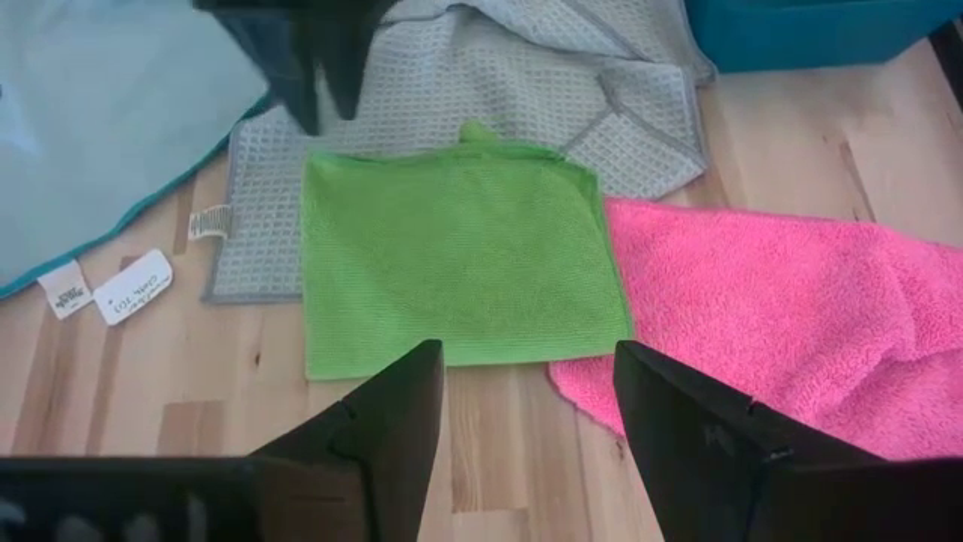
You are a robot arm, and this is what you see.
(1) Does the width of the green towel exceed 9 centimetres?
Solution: yes
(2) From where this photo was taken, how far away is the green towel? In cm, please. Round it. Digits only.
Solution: 31
